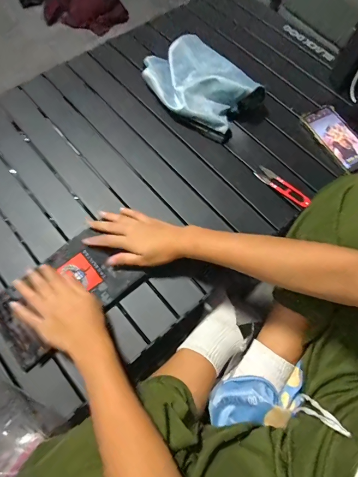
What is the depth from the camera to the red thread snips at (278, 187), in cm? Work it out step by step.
Edges: (257, 169), (308, 205)
Real size across the view: about 11.9 cm
Size in pixels = sqrt((308 - 257)^2 + (205 - 169)^2) = 62 px
Focal length: about 310 px
Depth = focal length * real size / size in pixels = 310 * 11.9 / 62 = 59.5 cm
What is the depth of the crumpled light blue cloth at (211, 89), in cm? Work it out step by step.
Edges: (148, 55), (233, 120)
Real size across the view: about 22.3 cm
Size in pixels = sqrt((233 - 148)^2 + (120 - 55)^2) = 107 px
Depth = focal length * real size / size in pixels = 310 * 22.3 / 107 = 64.6 cm
